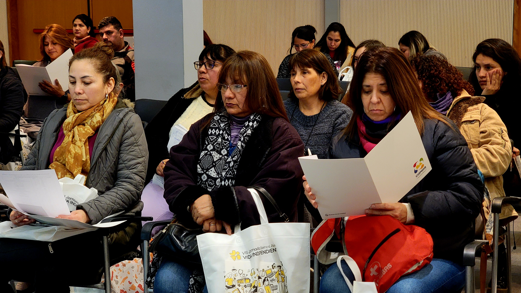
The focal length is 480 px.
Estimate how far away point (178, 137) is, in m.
2.996
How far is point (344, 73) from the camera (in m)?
4.551
